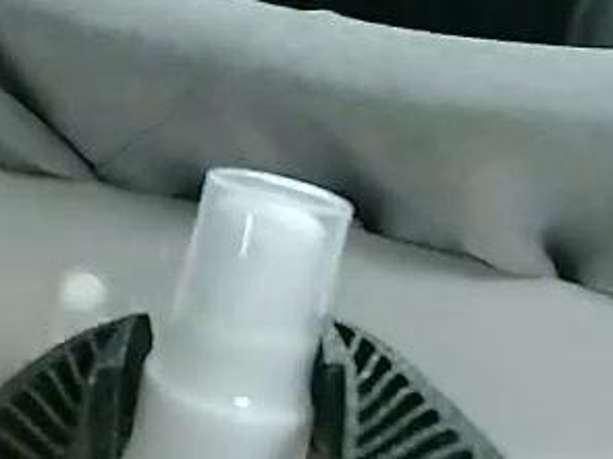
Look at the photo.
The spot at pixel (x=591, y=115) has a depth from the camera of 0.430 m.
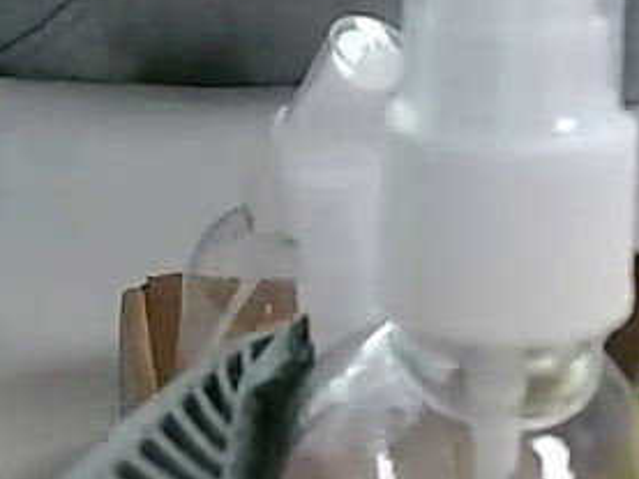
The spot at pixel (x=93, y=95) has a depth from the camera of 0.467 m.
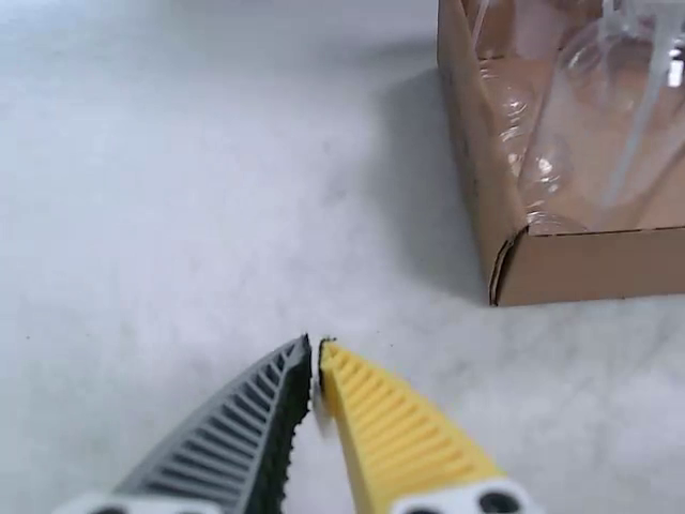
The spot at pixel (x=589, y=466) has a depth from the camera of 0.165 m.
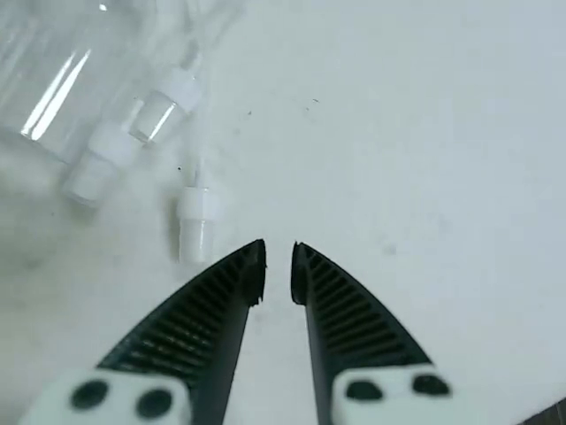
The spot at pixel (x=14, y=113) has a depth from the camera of 0.207 m.
